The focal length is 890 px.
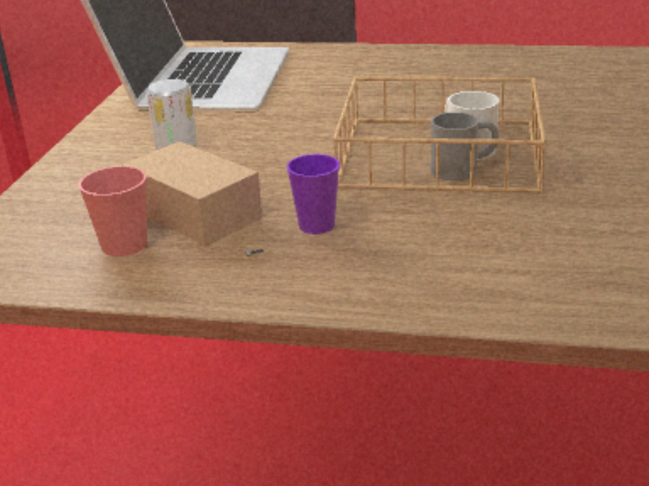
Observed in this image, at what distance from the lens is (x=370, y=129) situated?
4.820 feet

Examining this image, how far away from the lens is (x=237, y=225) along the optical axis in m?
1.187

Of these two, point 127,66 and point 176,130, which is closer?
point 176,130

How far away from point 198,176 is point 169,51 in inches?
26.79

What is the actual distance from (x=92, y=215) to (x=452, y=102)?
1.877 feet

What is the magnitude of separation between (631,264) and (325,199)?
38.3cm

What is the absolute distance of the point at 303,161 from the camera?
117.4 centimetres

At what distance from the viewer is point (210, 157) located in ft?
4.035

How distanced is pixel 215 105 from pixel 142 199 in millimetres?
481

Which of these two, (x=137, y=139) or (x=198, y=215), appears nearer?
(x=198, y=215)

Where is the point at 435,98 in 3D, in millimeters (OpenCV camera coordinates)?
(196, -256, 1575)

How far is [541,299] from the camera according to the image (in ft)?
3.329

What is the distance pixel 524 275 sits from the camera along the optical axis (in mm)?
1059

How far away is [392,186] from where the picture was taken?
126.8 cm

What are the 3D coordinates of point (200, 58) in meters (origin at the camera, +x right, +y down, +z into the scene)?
(-0.250, -0.373, 1.794)

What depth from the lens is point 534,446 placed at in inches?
72.01

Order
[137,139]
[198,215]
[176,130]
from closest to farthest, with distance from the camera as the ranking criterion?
[198,215] < [176,130] < [137,139]
